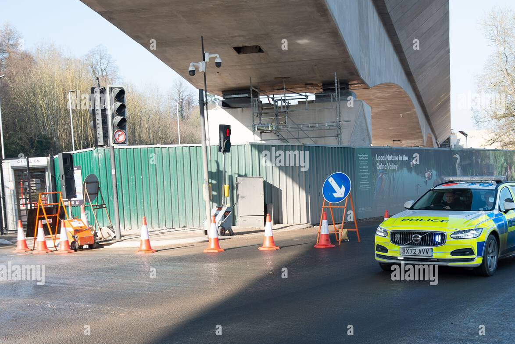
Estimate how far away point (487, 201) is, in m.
9.93
